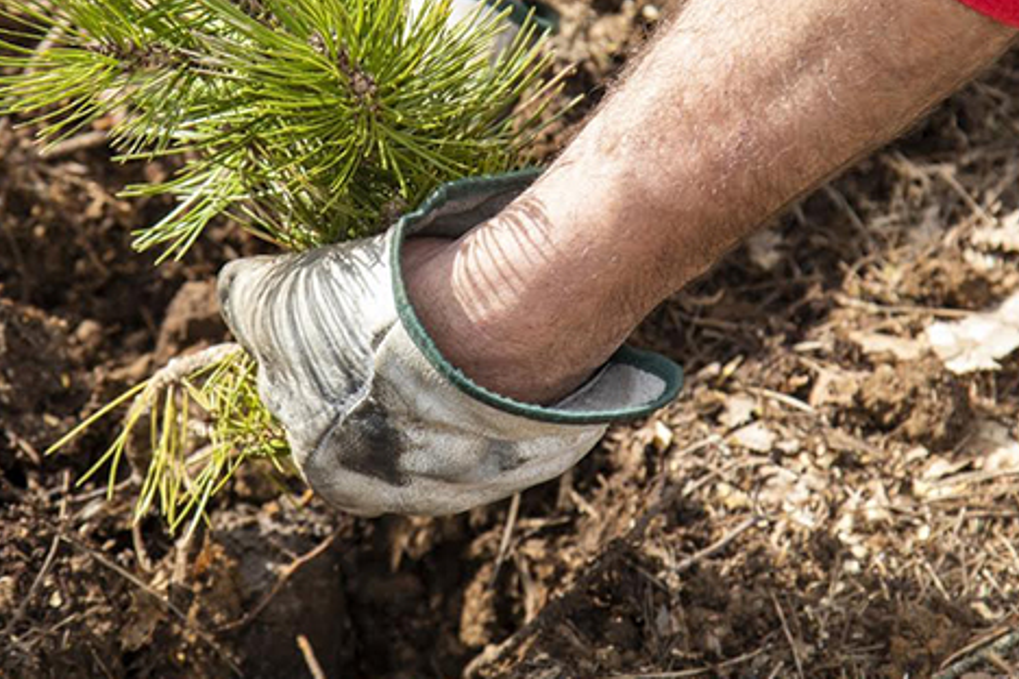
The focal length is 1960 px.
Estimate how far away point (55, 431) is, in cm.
89.7
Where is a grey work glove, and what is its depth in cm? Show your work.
Pixel: (401, 377)
Edge pixels: (218, 294), (588, 447)
Span in pixels = sqrt((588 - 218)^2 + (447 - 294)^2) = 400 px
Actual span ≈ 15.0 cm
Distance from the camera = focal length * actual span / span in pixels = 1960 * 15.0 / 400 = 73.5 cm
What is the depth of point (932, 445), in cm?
87.8
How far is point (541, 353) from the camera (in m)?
0.72
